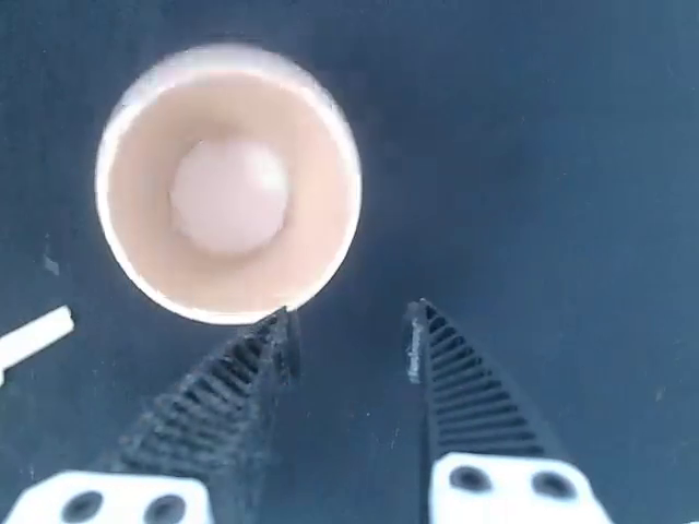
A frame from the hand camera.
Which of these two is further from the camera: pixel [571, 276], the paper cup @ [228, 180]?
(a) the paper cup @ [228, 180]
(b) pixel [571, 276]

b

